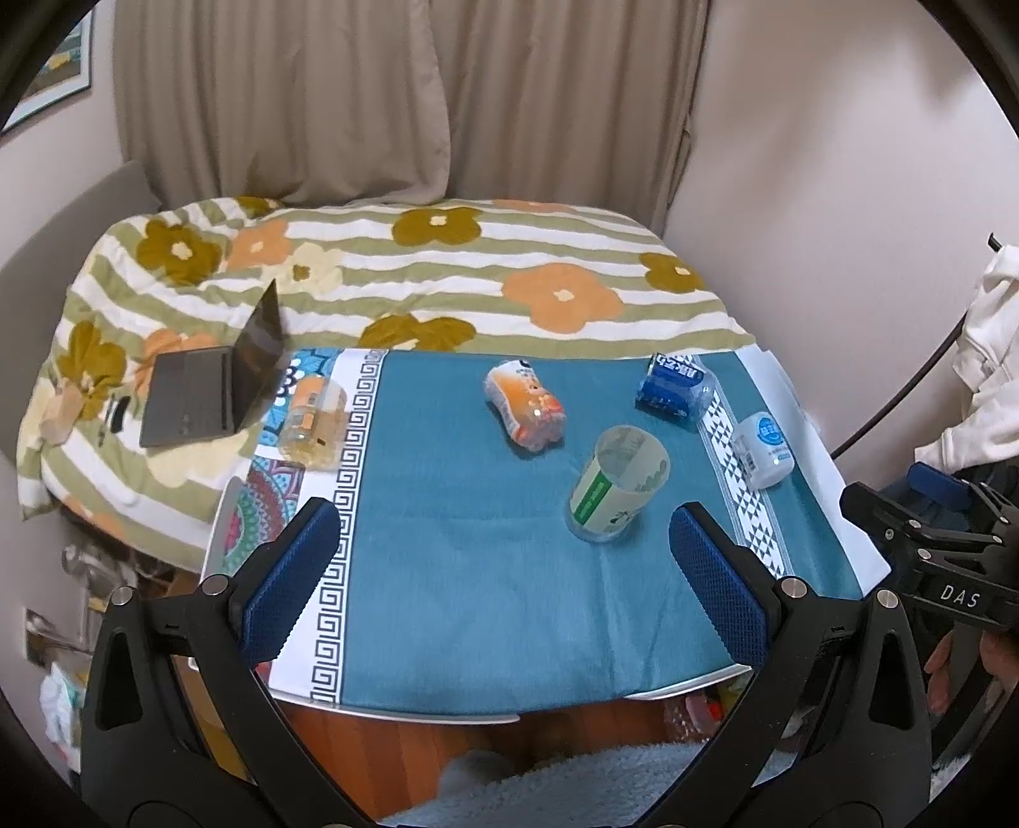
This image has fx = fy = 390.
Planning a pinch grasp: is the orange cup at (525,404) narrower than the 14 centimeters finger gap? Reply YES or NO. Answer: YES
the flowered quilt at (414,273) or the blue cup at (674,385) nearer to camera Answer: blue cup
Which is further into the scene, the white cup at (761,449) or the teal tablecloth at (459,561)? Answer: white cup
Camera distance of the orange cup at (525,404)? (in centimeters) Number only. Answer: 38.2
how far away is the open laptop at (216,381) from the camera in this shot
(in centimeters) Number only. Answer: 66.0
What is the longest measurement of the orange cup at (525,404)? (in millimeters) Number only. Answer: 99
